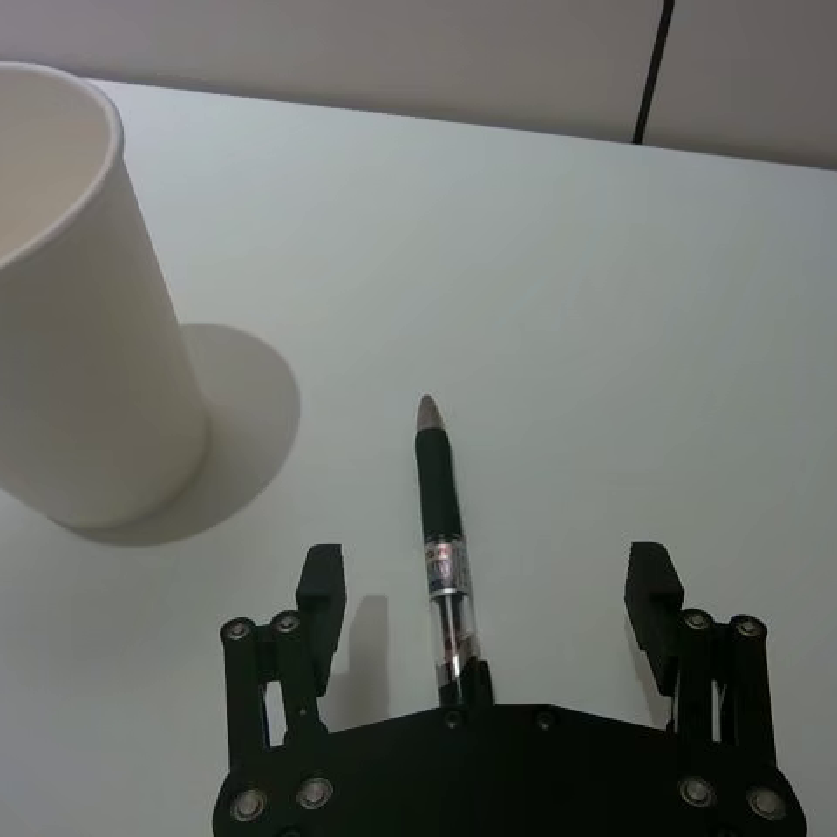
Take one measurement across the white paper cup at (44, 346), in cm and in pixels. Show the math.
Physical span ≈ 12.1 cm
Edge pixels: (44, 68), (44, 513)
Span in the image = 513 - 68 = 445 px
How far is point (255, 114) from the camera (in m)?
0.36
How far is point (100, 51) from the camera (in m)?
0.37
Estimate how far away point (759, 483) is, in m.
0.23
